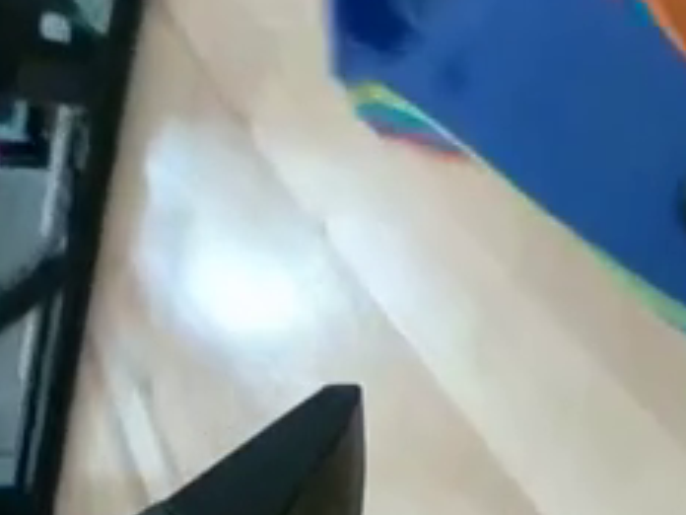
Pick the farther one: the spot at [486, 356] or the dark blue cup near [527, 45].
(A) the dark blue cup near [527, 45]
(B) the spot at [486, 356]
Answer: (B) the spot at [486, 356]
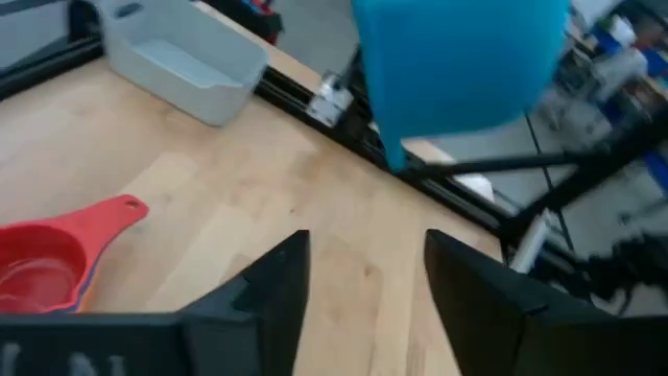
Pick the farther one: the blue bowl near [458, 63] or the basket near [179, 57].
(A) the blue bowl
(B) the basket
Answer: (B) the basket
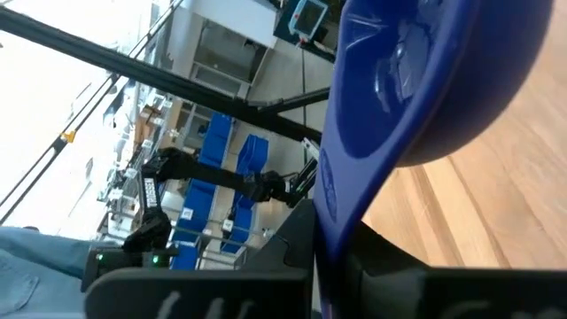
Pick the farther one: the spot at [129, 26] or the spot at [342, 227].
(A) the spot at [342, 227]
(B) the spot at [129, 26]
Answer: (B) the spot at [129, 26]
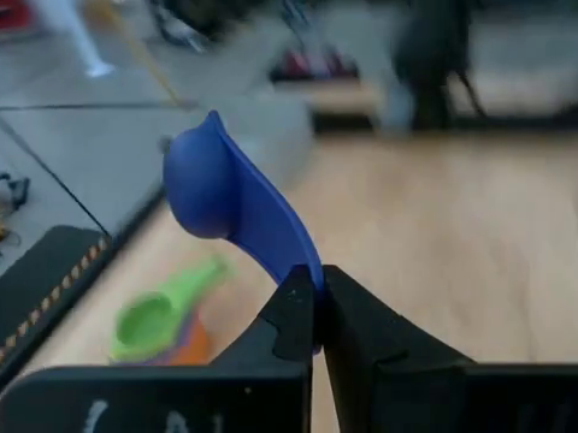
Pick the farther one: the spot at [21, 84] or the dark blue measuring cup near [222, 197].
(A) the spot at [21, 84]
(B) the dark blue measuring cup near [222, 197]
Answer: (A) the spot at [21, 84]
